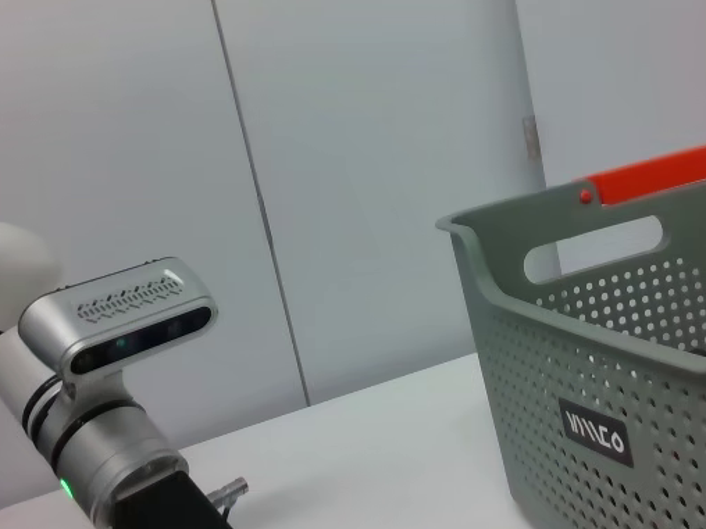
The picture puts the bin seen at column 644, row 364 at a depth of 14.1 inches.
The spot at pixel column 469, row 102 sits 34.4 inches from the camera.
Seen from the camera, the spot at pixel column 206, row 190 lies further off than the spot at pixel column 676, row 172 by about 8.1 inches.
